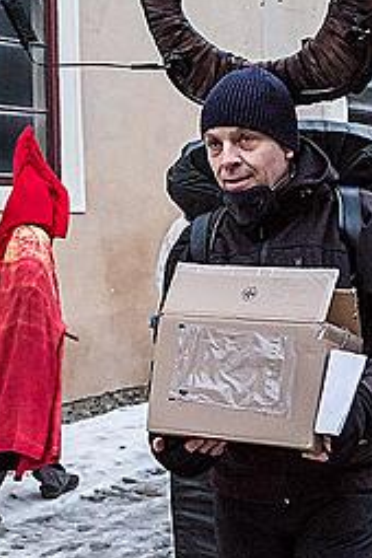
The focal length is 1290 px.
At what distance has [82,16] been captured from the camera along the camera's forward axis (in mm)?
9857

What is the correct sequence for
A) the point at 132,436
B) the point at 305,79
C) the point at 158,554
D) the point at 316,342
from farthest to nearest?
the point at 132,436 > the point at 158,554 > the point at 305,79 > the point at 316,342

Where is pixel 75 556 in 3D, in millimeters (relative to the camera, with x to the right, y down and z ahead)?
(-495, 1234, 5671)

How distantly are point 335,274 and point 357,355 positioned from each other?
6.1 inches

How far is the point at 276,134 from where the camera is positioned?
249cm

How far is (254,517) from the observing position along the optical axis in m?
2.50

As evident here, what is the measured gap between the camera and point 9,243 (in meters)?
6.41

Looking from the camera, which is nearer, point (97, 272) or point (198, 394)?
point (198, 394)

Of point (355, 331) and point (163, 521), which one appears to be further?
point (163, 521)

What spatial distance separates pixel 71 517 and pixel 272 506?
406 centimetres

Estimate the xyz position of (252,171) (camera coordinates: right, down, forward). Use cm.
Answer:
(13, -20, 248)

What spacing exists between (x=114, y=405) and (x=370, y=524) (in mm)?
7389

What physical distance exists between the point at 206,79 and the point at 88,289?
688 cm

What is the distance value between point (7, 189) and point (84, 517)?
3.48 meters

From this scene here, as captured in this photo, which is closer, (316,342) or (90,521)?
(316,342)

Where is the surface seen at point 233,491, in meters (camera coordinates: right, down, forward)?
(0.09, 0.41, 2.49)

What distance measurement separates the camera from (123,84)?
33.4 feet

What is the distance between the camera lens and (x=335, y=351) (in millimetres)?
2224

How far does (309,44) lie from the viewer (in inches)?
110

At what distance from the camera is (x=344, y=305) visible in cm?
237

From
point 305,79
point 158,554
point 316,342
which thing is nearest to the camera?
point 316,342

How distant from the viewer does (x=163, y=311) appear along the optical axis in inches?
97.1

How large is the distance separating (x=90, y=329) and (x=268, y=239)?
741cm
